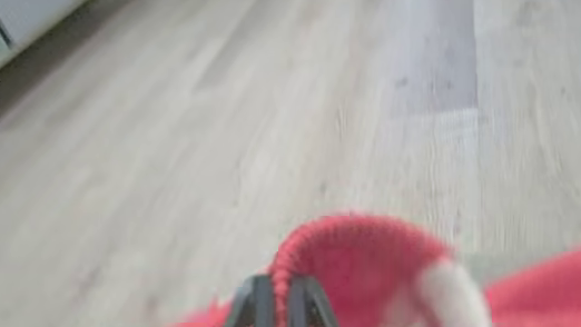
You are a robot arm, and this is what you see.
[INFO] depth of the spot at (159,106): 59 inches.
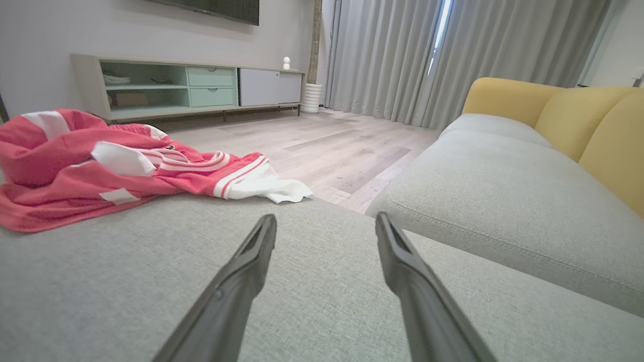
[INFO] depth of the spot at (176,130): 76 inches.
